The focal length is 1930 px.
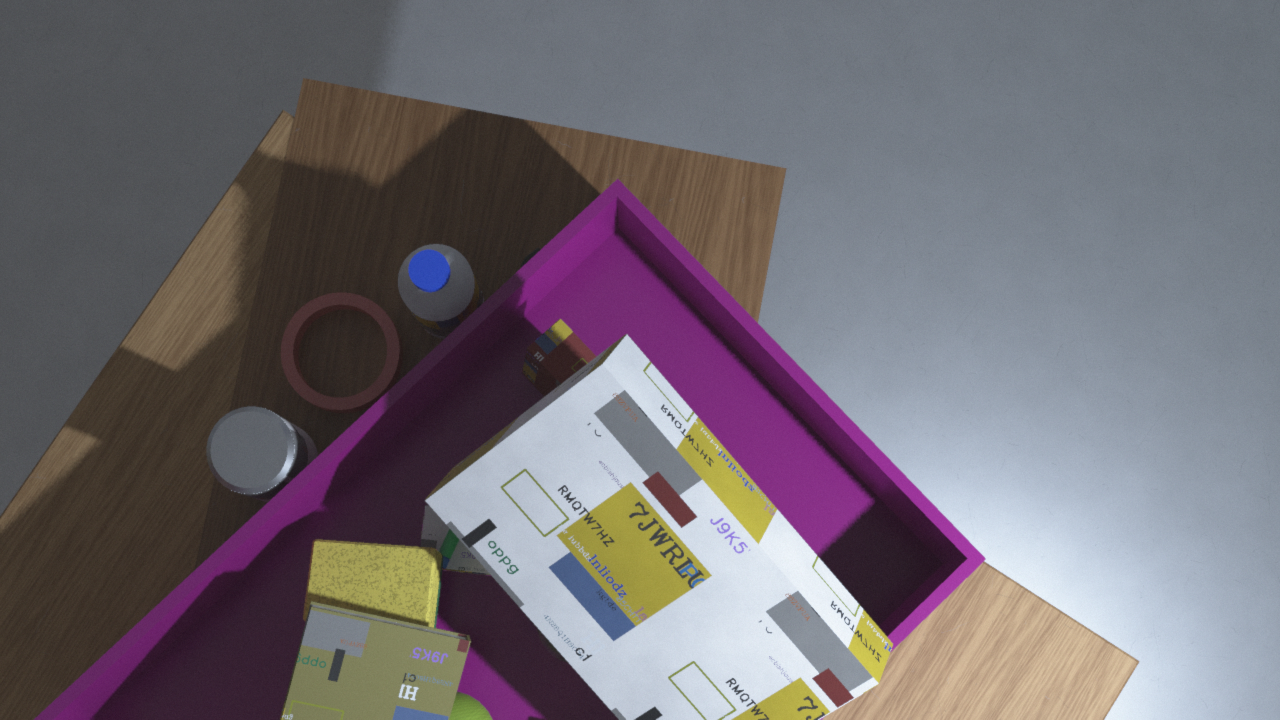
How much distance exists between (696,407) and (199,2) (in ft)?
3.43

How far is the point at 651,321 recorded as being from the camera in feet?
5.20

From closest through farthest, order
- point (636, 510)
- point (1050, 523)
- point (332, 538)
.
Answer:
point (636, 510) → point (332, 538) → point (1050, 523)

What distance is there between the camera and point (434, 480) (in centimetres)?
156.6

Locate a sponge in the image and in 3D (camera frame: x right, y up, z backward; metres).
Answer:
(376, 579), at (-0.201, -0.168, -1.476)

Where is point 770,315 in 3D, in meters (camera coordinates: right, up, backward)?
(0.153, 0.052, -2.262)

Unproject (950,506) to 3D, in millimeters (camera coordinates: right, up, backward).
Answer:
(358, -169, -2231)

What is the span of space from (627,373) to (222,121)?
1107 millimetres

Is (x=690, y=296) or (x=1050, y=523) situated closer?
(x=690, y=296)

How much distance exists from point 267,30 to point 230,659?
39.27 inches

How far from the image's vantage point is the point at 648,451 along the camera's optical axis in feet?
4.40

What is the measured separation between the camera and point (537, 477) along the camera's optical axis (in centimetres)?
137.7

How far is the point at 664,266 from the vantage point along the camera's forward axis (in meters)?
1.55

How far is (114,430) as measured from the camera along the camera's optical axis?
1.57m

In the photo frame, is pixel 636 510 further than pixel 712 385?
No

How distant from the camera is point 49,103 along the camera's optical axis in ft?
7.53

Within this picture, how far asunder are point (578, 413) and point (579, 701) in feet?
1.00

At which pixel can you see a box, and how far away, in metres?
(657, 557), 1.373 metres

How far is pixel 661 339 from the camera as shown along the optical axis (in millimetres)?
1582
